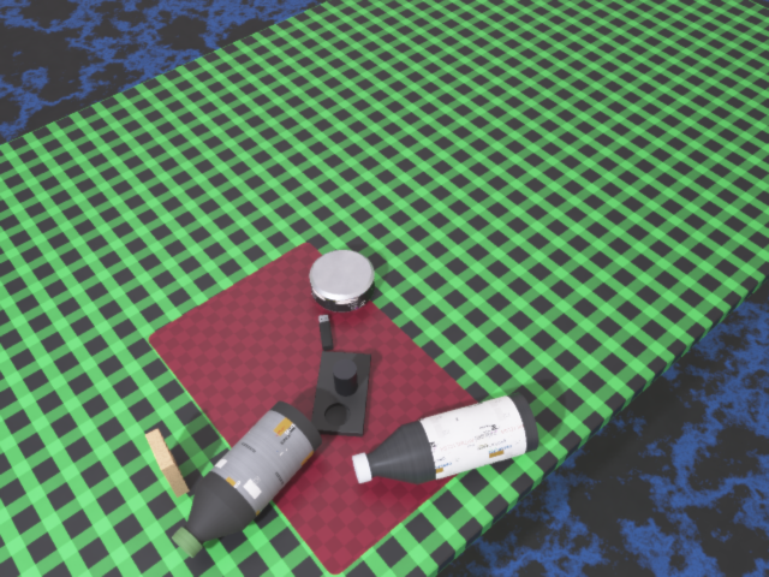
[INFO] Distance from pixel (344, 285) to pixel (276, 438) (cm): 24.2
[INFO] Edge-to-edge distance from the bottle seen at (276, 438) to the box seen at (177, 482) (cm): 2.1
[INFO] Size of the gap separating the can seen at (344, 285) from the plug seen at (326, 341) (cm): 0.9
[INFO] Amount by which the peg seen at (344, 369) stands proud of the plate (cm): 3.9
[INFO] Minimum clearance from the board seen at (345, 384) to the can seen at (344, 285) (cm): 6.5
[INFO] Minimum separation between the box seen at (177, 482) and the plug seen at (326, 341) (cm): 21.7
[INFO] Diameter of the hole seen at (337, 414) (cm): 3.1
